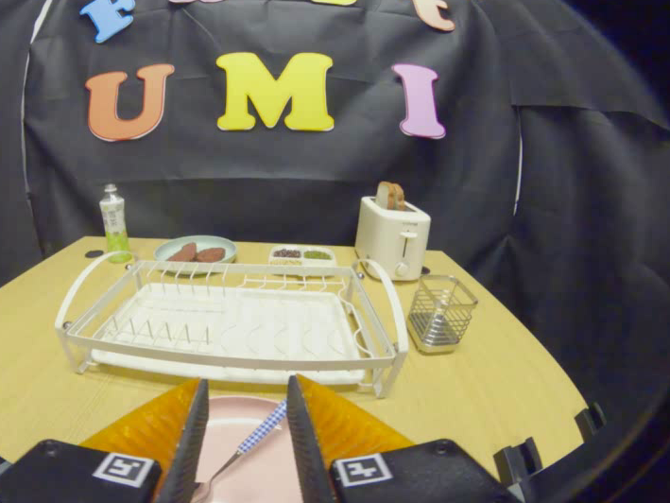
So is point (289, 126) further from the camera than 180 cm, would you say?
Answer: No.
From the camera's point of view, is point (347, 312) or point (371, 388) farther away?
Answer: point (347, 312)
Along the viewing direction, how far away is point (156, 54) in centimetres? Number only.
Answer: 64.3
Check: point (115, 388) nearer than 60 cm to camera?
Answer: Yes.
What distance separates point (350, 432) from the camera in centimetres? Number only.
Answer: 9.2
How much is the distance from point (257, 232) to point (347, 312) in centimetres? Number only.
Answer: 52.2
